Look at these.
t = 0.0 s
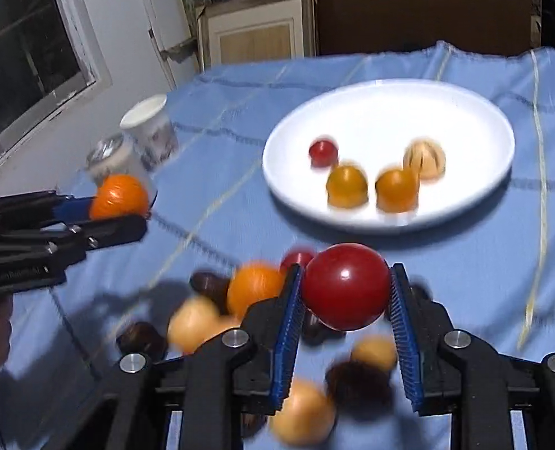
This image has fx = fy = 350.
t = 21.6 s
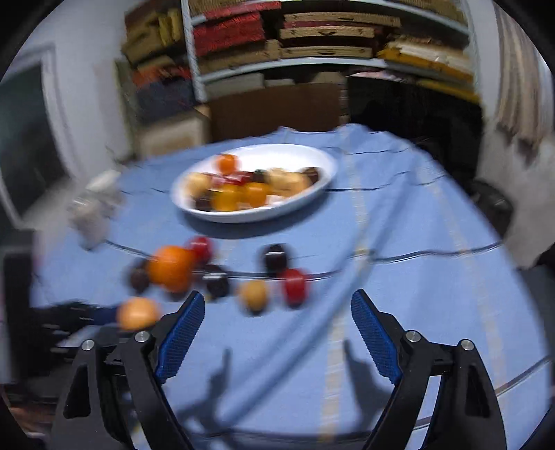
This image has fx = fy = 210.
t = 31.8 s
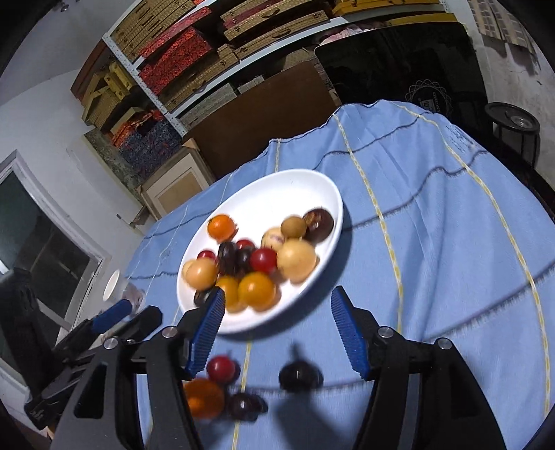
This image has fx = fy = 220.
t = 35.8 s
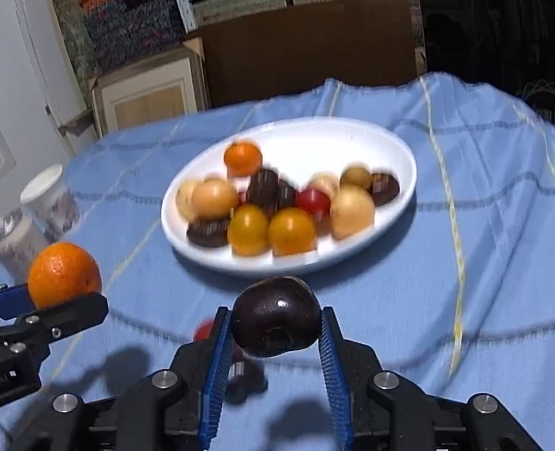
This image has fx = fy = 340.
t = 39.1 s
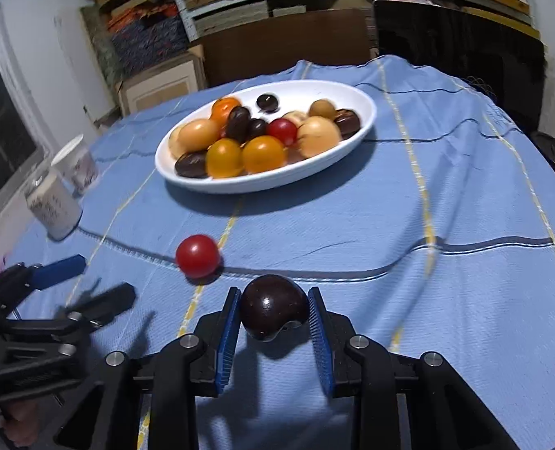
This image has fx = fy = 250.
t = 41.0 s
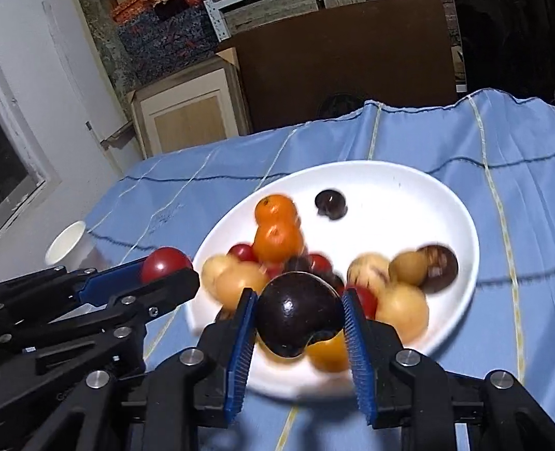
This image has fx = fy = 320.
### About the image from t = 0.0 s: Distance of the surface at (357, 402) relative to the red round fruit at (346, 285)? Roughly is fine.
11 centimeters.

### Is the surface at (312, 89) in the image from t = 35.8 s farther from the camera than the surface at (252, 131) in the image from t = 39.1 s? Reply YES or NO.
YES.

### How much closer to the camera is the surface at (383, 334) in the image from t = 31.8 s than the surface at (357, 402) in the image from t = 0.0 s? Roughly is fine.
11 centimeters.

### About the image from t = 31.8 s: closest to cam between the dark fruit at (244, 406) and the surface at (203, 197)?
The dark fruit at (244, 406).

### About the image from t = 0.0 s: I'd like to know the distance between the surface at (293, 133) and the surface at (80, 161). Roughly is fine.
130 centimeters.

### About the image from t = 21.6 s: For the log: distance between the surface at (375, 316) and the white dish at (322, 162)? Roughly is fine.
29 centimeters.

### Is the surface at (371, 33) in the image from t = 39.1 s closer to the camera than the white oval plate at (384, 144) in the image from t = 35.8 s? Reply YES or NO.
NO.

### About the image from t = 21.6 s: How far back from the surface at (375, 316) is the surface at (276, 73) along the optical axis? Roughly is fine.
95 centimeters.

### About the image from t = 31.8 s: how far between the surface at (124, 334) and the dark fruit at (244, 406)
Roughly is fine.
11 centimeters.

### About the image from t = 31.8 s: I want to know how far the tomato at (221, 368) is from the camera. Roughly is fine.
17 centimeters.

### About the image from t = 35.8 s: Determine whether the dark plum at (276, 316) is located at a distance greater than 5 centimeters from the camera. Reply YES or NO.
YES.

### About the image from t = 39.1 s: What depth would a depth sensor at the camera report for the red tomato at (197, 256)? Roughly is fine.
16 centimeters.

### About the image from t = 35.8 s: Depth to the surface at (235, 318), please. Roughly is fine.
11 centimeters.

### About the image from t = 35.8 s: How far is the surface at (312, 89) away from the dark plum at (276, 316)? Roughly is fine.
125 centimeters.

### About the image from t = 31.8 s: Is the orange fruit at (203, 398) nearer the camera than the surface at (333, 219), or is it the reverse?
The orange fruit at (203, 398).

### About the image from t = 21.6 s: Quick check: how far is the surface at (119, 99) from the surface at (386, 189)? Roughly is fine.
181 centimeters.

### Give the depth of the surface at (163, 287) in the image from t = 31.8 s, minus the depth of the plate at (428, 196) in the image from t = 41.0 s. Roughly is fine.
9 centimeters.

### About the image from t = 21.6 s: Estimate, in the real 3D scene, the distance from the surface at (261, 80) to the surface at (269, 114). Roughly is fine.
25 centimeters.

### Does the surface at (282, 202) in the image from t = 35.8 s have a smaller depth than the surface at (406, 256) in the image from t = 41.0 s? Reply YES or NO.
NO.

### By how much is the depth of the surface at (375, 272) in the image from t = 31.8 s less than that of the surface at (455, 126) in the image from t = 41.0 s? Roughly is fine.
19 centimeters.

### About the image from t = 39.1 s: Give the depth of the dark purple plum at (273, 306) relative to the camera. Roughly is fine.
11 centimeters.

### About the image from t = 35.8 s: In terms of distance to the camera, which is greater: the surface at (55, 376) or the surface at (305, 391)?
The surface at (55, 376).

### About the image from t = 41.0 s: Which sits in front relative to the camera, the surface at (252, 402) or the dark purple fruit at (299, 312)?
The dark purple fruit at (299, 312).

